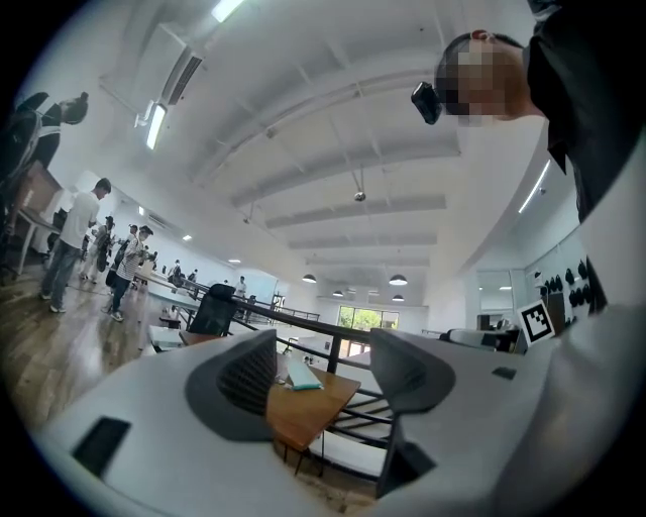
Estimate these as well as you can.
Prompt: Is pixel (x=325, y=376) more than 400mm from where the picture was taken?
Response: Yes.

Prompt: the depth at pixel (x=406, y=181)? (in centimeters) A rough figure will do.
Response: Approximately 270cm.

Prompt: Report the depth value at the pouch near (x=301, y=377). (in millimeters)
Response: Approximately 628mm.

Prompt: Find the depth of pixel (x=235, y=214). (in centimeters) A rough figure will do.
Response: Approximately 439cm.

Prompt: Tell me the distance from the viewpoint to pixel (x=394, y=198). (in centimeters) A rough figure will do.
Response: Approximately 324cm.

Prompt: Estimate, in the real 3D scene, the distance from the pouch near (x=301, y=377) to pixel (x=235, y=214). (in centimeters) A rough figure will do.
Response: Approximately 501cm.

